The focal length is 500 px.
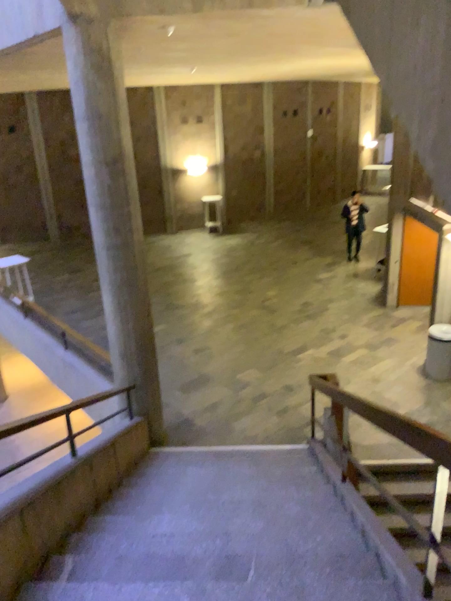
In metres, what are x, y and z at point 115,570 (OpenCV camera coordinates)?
(-0.58, 1.48, 2.67)

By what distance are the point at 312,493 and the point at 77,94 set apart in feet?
13.5

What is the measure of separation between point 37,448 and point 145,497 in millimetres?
1090

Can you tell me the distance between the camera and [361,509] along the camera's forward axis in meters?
3.33

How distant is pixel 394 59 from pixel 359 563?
9.39 ft

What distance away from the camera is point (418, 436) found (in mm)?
2248

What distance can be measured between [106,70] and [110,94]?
0.21m

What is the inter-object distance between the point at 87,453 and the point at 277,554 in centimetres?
157

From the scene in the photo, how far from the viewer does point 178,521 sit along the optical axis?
337 cm

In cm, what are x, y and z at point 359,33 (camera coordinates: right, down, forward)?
(105, -204, 389)

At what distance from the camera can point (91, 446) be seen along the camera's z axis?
12.5ft

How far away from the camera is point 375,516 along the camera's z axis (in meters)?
3.05

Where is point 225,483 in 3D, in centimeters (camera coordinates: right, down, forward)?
(1, 157, 412)

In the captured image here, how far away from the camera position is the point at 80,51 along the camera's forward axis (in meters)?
4.62

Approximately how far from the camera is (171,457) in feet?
16.3

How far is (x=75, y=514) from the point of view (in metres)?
3.39

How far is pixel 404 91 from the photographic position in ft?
9.41
